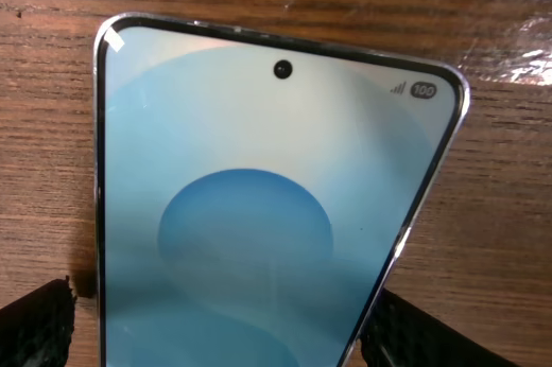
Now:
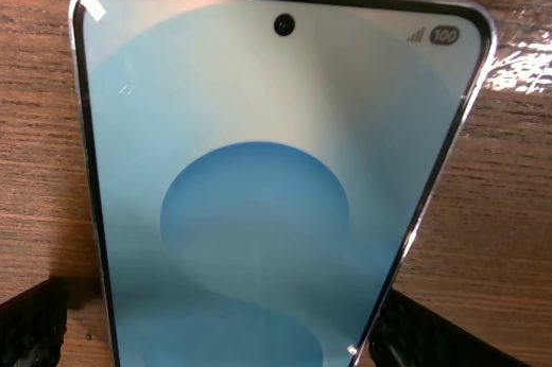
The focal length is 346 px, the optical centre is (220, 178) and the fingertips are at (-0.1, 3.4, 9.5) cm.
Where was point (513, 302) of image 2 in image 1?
[487, 296]
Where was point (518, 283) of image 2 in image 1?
[489, 276]
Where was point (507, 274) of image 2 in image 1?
[477, 266]
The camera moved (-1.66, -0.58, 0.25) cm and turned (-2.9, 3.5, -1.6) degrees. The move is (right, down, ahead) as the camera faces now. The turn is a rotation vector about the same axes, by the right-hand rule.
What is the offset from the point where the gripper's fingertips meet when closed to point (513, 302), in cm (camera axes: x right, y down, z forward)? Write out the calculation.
In image 1: (487, 296)
Lens distortion: small
Corrected for the turn = (487, 296) rotated by (2.9, -3.5, 1.6) degrees = (448, 279)
Shift in x = 448 - 513 = -65 px
Pixels from centre = 448 - 220 = 228 px
Depth = (focal length · move right - pixels from centre · move ahead) / shift = (346 · (-1.66) - 228 · 0.25) / (-65) = (-574.36 - 57) / (-65) = -631.36 / (-65) = 9.7 cm
Right of the camera ≈ 8.4 cm
Down from the camera ≈ 3.6 cm
Offset = (right, down, depth) - fingertips = (8.4, 3.6, 9.7) - (-0.1, 3.4, 9.5) = (8.5, 0.2, 0.2) cm
Is that point where the fingertips would close? no
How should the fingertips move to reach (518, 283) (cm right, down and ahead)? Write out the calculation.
In image 1: (489, 276)
Lens distortion: small
Corrected for the turn = (489, 276) rotated by (2.9, -3.5, 1.6) degrees = (451, 260)
Shift in x = 451 - 518 = -67 px
Pixels from centre = 451 - 220 = 231 px
Depth = (focal length · move right - pixels from centre · move ahead) / shift = (346 · (-1.66) - 231 · 0.25) / (-67) = (-574.36 - 57.75) / (-67) = -632.11 / (-67) = 9.4 cm
Right of the camera ≈ 8.3 cm
Down from the camera ≈ 2.9 cm
Offset = (right, down, depth) - fingertips = (8.3, 2.9, 9.4) - (-0.1, 3.4, 9.5) = (8.4, -0.5, -0.1) cm
Is that point where the fingertips would close? no
